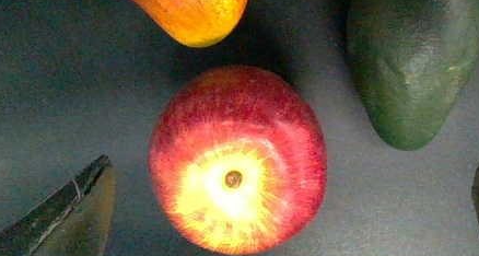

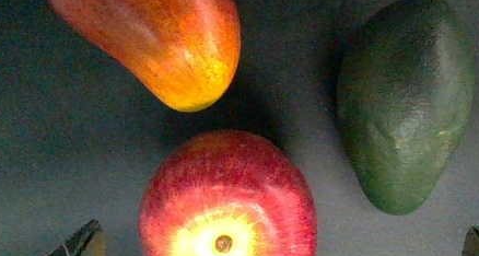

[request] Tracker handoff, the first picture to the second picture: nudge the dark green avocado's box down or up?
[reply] down
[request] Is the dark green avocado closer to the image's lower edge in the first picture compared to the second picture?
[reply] no
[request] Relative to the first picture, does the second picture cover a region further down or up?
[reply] up
